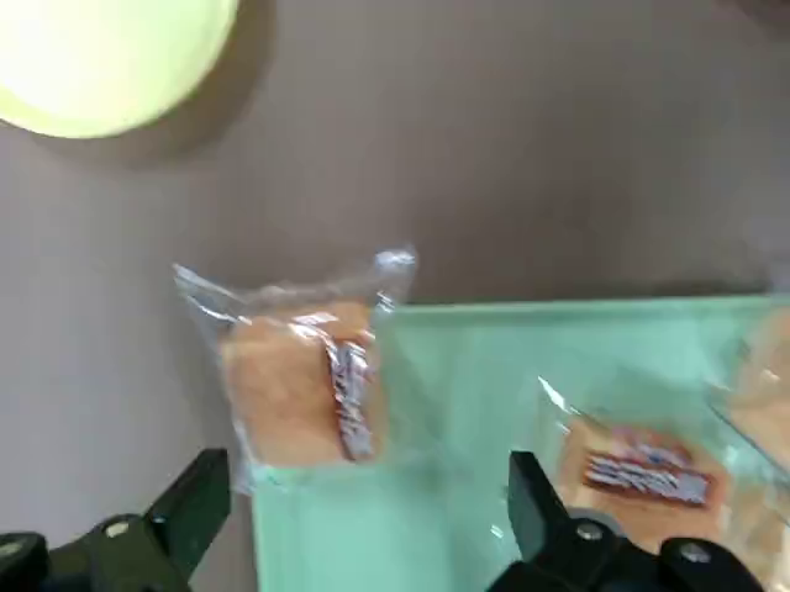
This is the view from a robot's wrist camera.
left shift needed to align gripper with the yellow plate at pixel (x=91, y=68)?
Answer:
Yes.
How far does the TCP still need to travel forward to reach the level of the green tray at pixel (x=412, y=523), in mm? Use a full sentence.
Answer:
Moving straight along its axis, the tool tip reaches the level of the green tray at pixel (x=412, y=523) after 122 mm.
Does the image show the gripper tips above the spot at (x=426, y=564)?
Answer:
Yes.
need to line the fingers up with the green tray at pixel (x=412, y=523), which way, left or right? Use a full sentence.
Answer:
Aligning the TCP with the green tray at pixel (x=412, y=523) requires a shift to the right.
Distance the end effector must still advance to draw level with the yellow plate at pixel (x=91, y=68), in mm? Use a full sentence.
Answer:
Measured along the approach axis, the fingertips are short of the yellow plate at pixel (x=91, y=68) by 133 mm.
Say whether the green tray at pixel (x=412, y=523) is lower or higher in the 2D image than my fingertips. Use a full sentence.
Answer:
The green tray at pixel (x=412, y=523) is lower in the 2D image.
